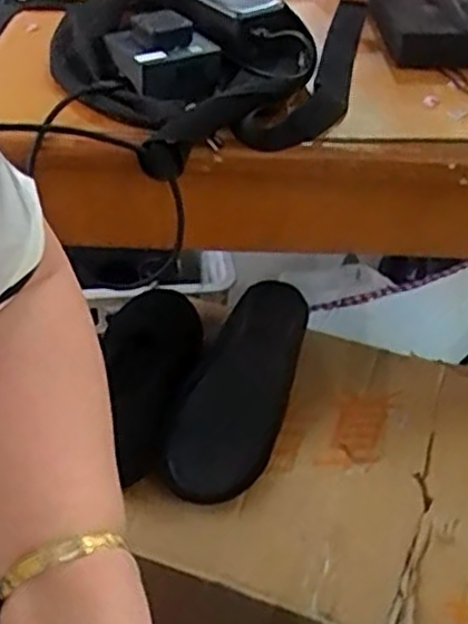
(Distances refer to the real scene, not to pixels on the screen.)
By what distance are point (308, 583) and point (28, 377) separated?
1.205 feet

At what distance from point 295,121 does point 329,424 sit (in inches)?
11.78

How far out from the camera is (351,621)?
60.4cm

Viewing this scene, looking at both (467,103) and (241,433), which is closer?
(467,103)

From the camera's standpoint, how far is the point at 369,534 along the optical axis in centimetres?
63.6

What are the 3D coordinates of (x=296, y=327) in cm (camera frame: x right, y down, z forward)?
(6.3, 1.5, 75.3)

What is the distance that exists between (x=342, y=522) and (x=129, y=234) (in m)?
0.304

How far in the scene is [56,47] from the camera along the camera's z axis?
0.645m

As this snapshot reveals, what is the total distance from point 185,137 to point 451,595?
0.412m

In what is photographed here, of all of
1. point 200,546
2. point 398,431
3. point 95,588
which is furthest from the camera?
point 398,431

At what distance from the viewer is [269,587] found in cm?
61.8

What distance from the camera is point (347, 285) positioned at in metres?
1.226

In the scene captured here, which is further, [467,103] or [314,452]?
[314,452]

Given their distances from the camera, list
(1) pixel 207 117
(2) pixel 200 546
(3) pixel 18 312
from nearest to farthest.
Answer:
(3) pixel 18 312
(1) pixel 207 117
(2) pixel 200 546

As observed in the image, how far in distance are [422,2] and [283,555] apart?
1.665 feet

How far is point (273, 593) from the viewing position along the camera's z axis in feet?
2.021

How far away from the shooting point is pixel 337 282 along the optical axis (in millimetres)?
1238

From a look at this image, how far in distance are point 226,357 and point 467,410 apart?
0.237 m

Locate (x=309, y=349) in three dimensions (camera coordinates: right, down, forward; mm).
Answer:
(78, 39, 787)

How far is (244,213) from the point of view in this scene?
23.53 inches

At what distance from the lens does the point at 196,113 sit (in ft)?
1.853

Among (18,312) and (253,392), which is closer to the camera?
(18,312)

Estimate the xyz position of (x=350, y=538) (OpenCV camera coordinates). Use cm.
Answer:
(9.7, 18.9, 63.6)
